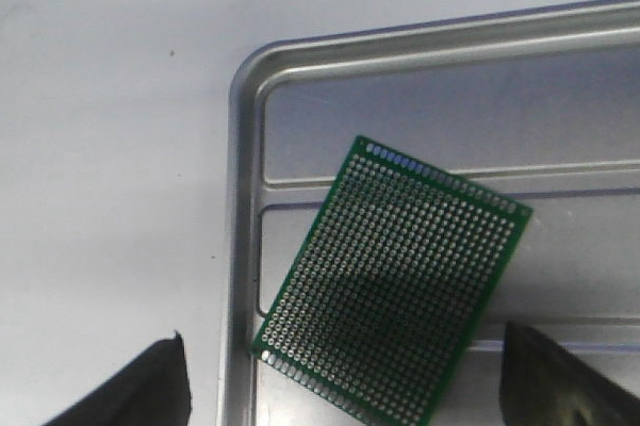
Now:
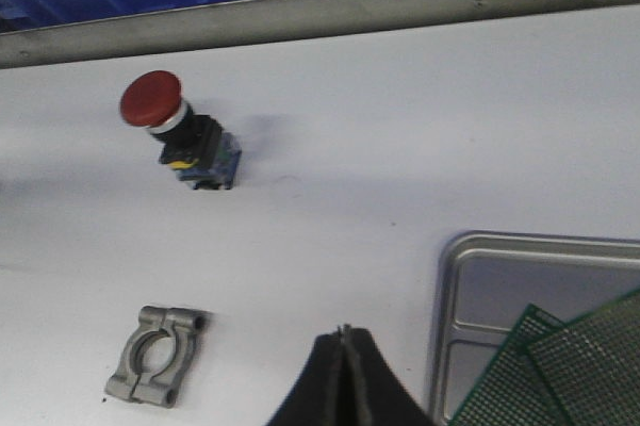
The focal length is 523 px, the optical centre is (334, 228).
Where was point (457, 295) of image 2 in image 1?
[263, 143]
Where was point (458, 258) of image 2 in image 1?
[261, 87]
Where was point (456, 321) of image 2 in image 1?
[266, 179]
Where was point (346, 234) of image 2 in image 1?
[110, 81]
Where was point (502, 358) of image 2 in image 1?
[325, 219]
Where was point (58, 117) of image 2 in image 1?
out of view
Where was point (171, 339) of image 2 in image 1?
out of view
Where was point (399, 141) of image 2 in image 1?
out of view
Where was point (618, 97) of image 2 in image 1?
out of view
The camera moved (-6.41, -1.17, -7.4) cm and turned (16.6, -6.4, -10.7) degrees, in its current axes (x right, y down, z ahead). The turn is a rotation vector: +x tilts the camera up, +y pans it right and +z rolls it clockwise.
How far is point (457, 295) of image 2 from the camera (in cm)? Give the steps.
In image 1: (263, 143)
Lens distortion: small
Without the rotation = (263, 143) rotated by (-16.6, 6.4, 10.7) degrees = (325, 289)
Disparity in x = 325 - 457 = -132 px
Pixels from centre = 325 - 334 = -9 px
Depth = (focal length × move right - pixels from centre × move ahead) / disparity = (523 × (-6.41) - (-9) × (-7.4)) / (-132) = (-3352.43 - 66.6) / (-132) = -3419.03 / (-132) = 25.9 cm
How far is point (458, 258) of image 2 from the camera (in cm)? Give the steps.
In image 1: (261, 87)
Lens distortion: small
Without the rotation = (261, 87) rotated by (-16.6, 6.4, 10.7) degrees = (334, 236)
Disparity in x = 334 - 458 = -124 px
Pixels from centre = 334 - 334 = 0 px
Depth = (focal length × move right - pixels from centre × move ahead) / disparity = (523 × (-6.41) - 0 × (-7.4)) / (-124) = (-3352.43 - 0) / (-124) = -3352.43 / (-124) = 27.0 cm
